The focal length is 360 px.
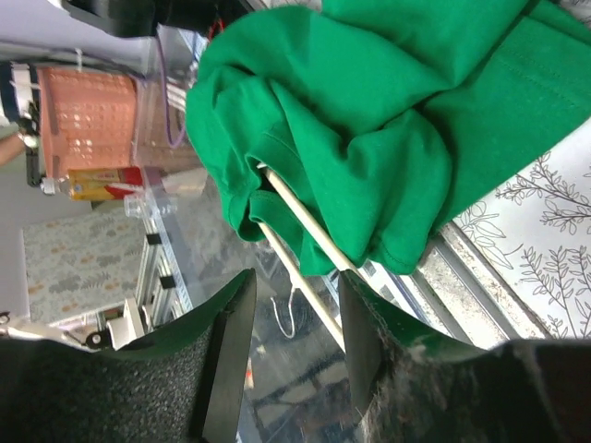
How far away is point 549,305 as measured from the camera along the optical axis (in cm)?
18.0

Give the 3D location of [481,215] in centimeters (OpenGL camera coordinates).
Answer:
(10.4, 0.6, -20.4)

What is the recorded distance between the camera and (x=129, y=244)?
7.170ft

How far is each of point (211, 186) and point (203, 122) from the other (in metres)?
0.128

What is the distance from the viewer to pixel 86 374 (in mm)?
37

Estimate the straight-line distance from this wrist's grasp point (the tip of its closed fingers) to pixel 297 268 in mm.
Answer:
175

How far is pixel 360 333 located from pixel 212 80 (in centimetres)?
30.6

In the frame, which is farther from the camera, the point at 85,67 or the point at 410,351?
the point at 85,67

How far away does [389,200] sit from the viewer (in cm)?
21.5

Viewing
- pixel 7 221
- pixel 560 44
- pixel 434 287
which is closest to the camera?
pixel 560 44

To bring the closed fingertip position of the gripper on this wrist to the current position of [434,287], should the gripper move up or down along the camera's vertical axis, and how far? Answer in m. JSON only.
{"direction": "down", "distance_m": 0.022}

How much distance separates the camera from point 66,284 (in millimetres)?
1889

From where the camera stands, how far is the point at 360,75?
21.3 centimetres

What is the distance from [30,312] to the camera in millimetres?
1740

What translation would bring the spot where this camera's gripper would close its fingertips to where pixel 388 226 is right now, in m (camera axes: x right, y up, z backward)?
(0.057, 0.018, -0.080)

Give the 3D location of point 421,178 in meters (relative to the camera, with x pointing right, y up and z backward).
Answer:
(0.069, 0.026, -0.203)

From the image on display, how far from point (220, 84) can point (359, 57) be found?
164 mm

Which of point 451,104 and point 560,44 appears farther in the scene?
point 451,104

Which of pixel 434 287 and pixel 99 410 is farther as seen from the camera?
pixel 434 287

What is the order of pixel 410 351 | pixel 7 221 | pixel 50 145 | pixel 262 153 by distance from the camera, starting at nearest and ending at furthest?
pixel 410 351, pixel 262 153, pixel 50 145, pixel 7 221

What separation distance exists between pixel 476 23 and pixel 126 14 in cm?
33.6

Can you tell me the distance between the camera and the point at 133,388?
0.046 m

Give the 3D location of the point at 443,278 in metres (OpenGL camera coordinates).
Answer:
(0.092, -0.033, -0.228)

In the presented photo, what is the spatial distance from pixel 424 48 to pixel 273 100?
12.3 centimetres

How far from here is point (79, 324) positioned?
6.023ft

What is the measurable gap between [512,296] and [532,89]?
0.106 metres

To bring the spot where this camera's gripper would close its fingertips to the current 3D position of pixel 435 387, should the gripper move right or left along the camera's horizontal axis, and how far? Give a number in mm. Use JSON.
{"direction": "right", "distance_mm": 20}
